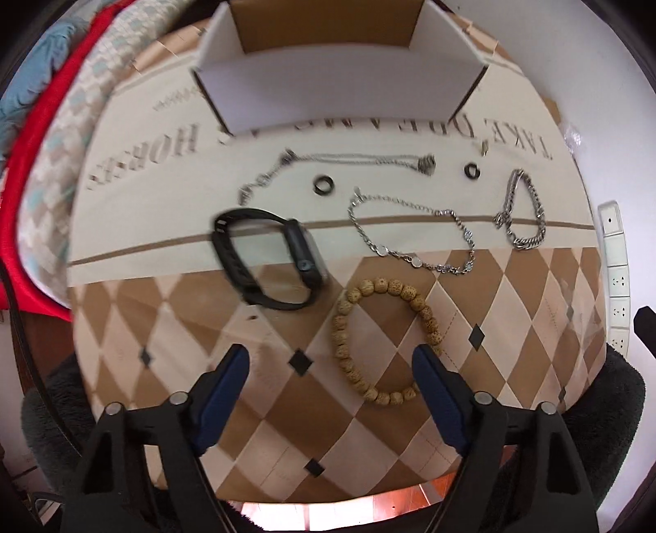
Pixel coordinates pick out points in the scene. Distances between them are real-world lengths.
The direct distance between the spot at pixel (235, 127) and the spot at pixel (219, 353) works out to 159 mm.
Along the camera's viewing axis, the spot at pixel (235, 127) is 152 mm out.
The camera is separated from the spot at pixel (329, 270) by 152 mm.
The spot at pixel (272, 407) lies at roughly 144 mm from the camera.
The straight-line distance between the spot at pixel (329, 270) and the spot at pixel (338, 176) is 63 mm.
